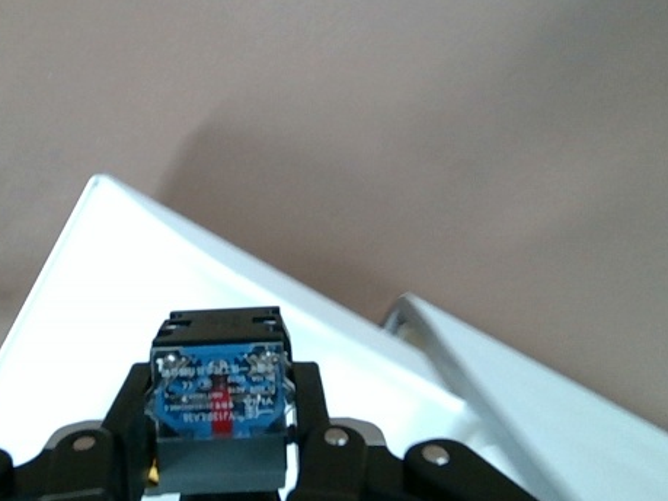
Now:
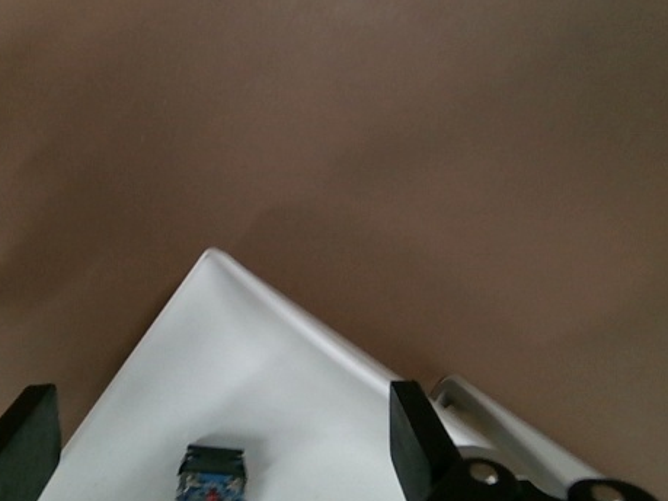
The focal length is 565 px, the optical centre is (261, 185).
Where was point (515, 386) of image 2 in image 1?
[475, 302]
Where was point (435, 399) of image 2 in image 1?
[387, 322]
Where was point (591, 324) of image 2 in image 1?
[555, 228]
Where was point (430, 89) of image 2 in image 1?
out of view
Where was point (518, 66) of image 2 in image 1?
out of view
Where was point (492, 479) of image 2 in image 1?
on the gripper
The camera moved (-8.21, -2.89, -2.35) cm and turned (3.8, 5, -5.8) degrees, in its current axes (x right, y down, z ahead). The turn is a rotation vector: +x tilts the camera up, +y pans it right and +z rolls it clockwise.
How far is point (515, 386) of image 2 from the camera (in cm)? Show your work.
Same point in image 1: (475, 302)
Lens distortion: small
Corrected for the turn = (475, 302) rotated by (-3.8, -5, 5.8) degrees = (409, 356)
Parallax in x = 409 - 515 = -106 px
Pixels from centre = 409 - 261 = 148 px
Depth = (focal length · move right - pixels from centre · move ahead) / parallax = (565 · (-8.21) - 148 · (-2.35)) / (-106) = (-4638.65 - (-347.8)) / (-106) = -4290.85 / (-106) = 40.5 cm
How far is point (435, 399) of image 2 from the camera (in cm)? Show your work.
Same point in image 1: (387, 322)
Lens distortion: small
Corrected for the turn = (387, 322) rotated by (-3.8, -5, 5.8) degrees = (322, 370)
Parallax in x = 322 - 435 = -113 px
Pixels from centre = 322 - 261 = 61 px
Depth = (focal length · move right - pixels from centre · move ahead) / parallax = (565 · (-8.21) - 61 · (-2.35)) / (-113) = (-4638.65 - (-143.35)) / (-113) = -4495.3 / (-113) = 39.8 cm
